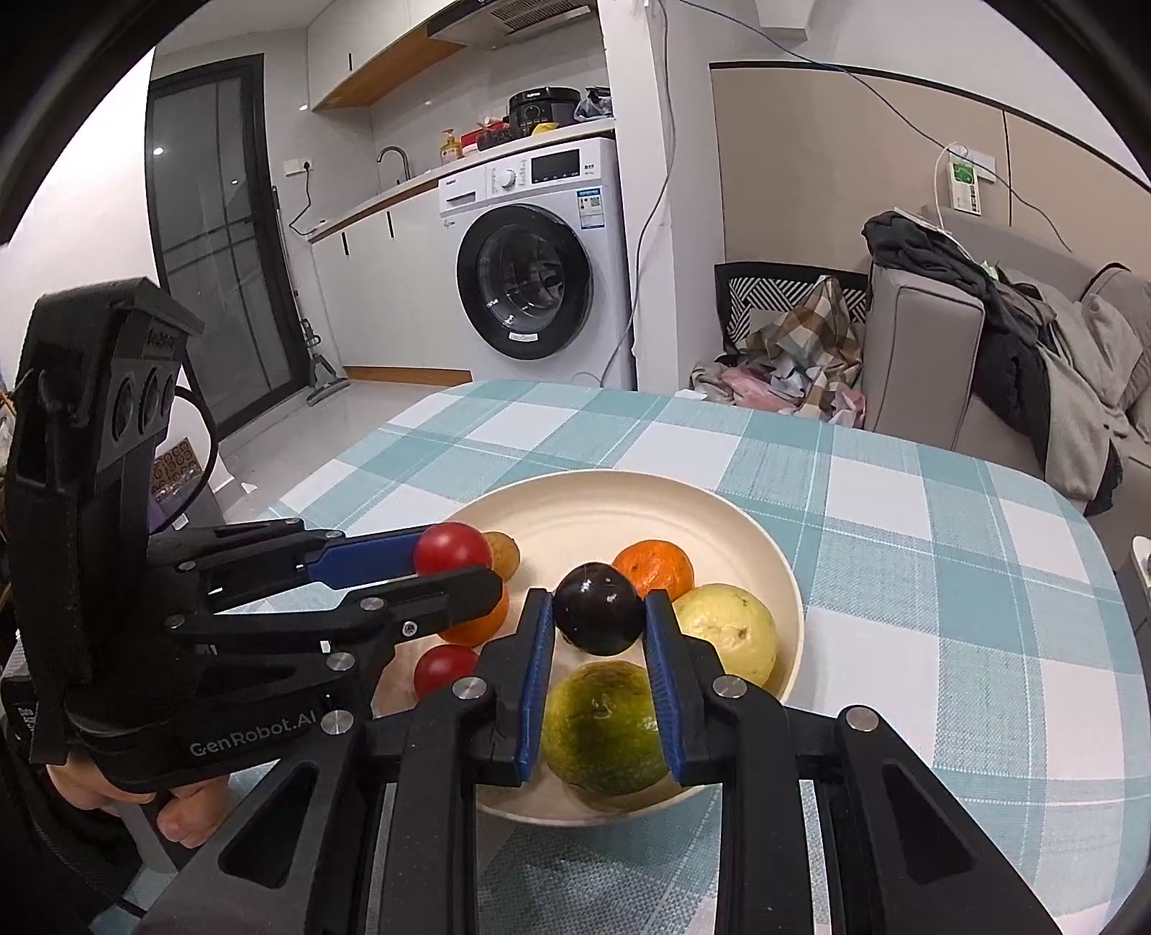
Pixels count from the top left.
would the dark plum be more than 0.01 m across
(1) Yes
(2) No
Answer: 1
quick check: the washing machine or the tangerine closer to cam?
(1) the washing machine
(2) the tangerine
Answer: 2
What's the spatial distance between the green citrus at (604, 727) and the red tomato at (452, 548)?
(1) 0.079 m
(2) 0.037 m
Answer: 1
Find the real distance, not the image one, between the yellow fruit at (731, 634) and the cream plate at (575, 503).
(1) 0.691 m
(2) 0.067 m
(3) 0.318 m
(4) 0.146 m
Answer: 4
